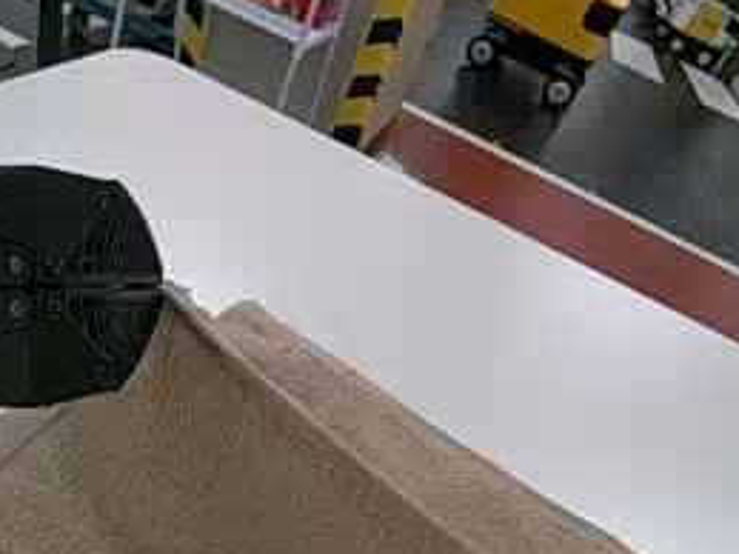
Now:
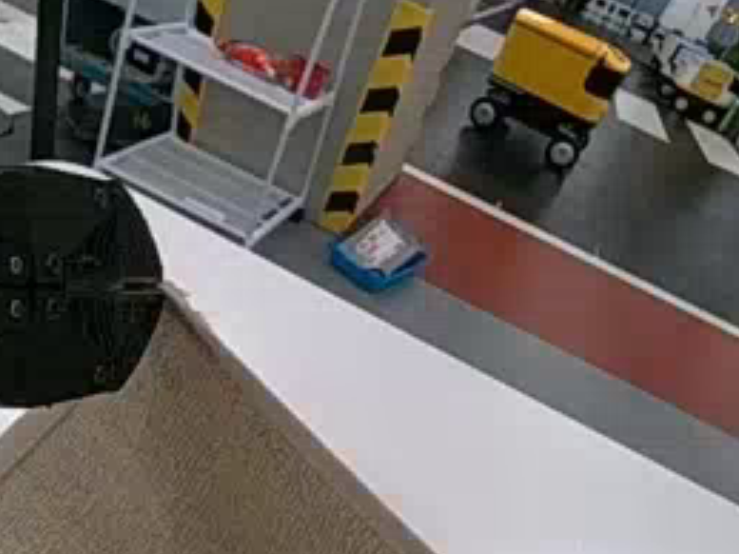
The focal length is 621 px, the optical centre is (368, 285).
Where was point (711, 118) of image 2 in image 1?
[706, 60]
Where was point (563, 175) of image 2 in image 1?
[559, 115]
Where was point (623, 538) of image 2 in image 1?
[657, 360]
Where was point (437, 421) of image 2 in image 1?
[497, 267]
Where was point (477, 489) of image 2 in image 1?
[537, 317]
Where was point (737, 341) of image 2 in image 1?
[727, 275]
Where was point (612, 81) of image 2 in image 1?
[609, 19]
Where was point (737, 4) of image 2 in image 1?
out of view
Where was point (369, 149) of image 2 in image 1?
[372, 83]
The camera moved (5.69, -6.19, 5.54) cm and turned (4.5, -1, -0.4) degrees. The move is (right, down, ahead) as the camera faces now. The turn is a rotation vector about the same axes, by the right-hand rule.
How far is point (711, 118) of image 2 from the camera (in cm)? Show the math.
Same point in image 1: (706, 60)
Lens distortion: small
Without the rotation = (706, 60) rotated by (-4.5, 1, 0.4) degrees = (713, 114)
Shift in y = 114 - 118 = -4 px, too small to triangulate
Depth: about 764.5 cm
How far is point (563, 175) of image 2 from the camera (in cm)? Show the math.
Same point in image 1: (559, 115)
Lens distortion: small
Without the rotation = (559, 115) rotated by (-4.5, 1, 0.4) degrees = (568, 167)
Shift in y = 167 - 175 = -8 px, too small to triangulate
Depth: about 379.8 cm
